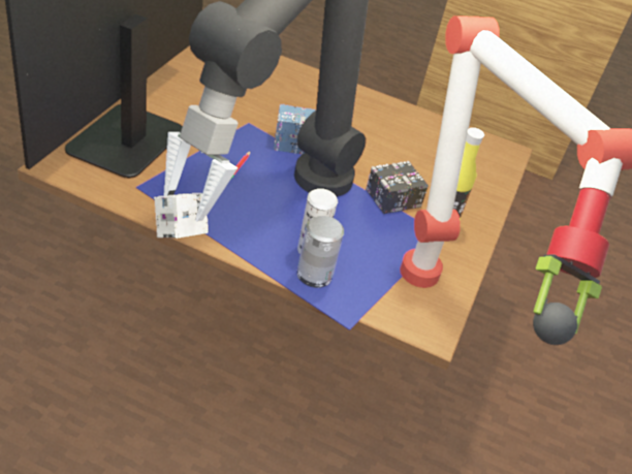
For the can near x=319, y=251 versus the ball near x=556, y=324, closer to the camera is the ball.
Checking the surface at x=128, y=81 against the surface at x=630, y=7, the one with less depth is the surface at x=128, y=81.
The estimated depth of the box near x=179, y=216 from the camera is 1.20 meters.
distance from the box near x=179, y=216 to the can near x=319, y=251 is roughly 0.24 meters
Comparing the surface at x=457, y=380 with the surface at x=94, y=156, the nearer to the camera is the surface at x=94, y=156.
